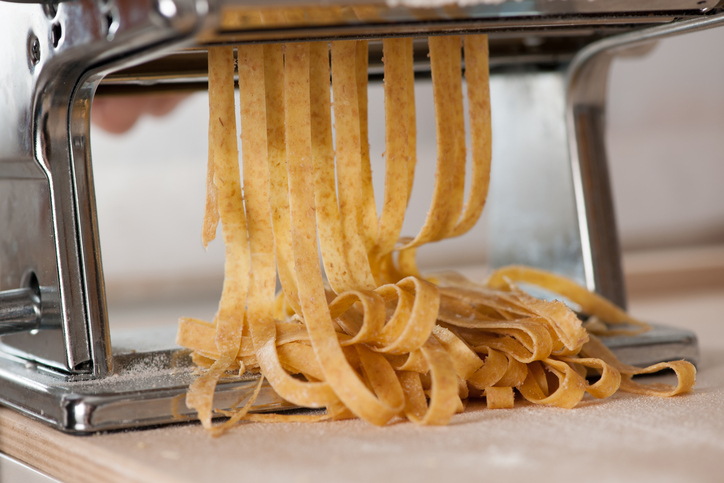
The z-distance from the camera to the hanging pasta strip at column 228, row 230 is 33 cm.
